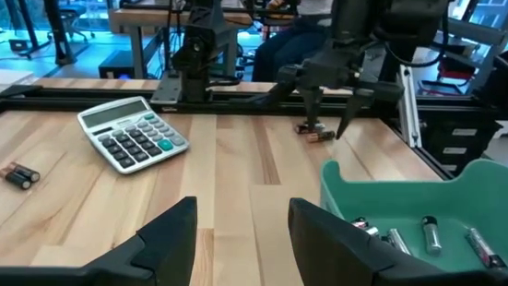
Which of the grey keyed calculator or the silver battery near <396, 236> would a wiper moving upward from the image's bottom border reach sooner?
The silver battery.
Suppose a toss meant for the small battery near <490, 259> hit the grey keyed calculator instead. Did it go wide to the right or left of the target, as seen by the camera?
Left.
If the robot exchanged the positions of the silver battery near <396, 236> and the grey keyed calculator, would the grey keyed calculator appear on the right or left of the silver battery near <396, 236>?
Right.
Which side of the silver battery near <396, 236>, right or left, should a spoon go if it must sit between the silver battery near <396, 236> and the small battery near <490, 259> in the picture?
Right.
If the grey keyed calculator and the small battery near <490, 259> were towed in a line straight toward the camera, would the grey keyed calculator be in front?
No.
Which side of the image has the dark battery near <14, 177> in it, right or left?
Left.
